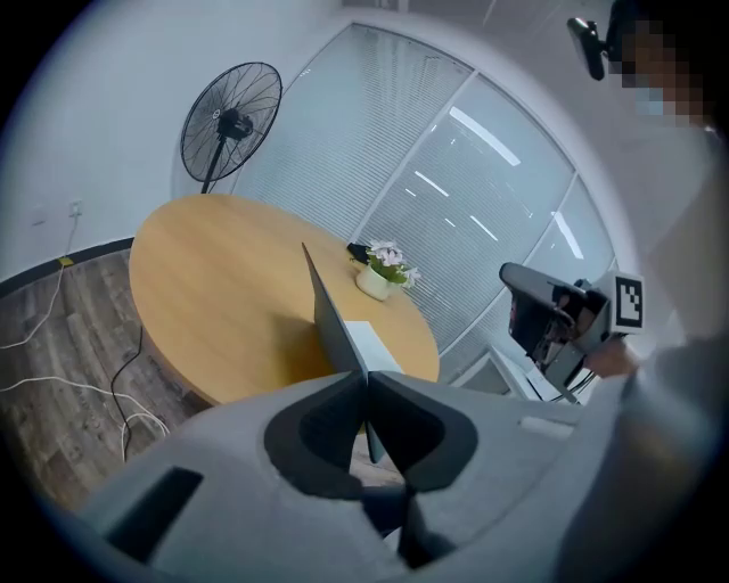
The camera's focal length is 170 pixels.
### farther from camera: point column 296, row 206 than point column 411, row 149? Format: JSON
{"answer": true}

### farther from camera: point column 313, row 199 than point column 352, row 256? Format: JSON
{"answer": true}

### farther from camera: point column 394, row 157 than point column 374, row 331? Format: JSON
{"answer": true}

### What depth does the camera see point column 514, row 273 at (centimetres)? Format: JSON
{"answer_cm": 16.3}

### Point column 514, row 273 to point column 352, row 256, how far (centimetres)? Format: JSON
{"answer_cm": 75.2}

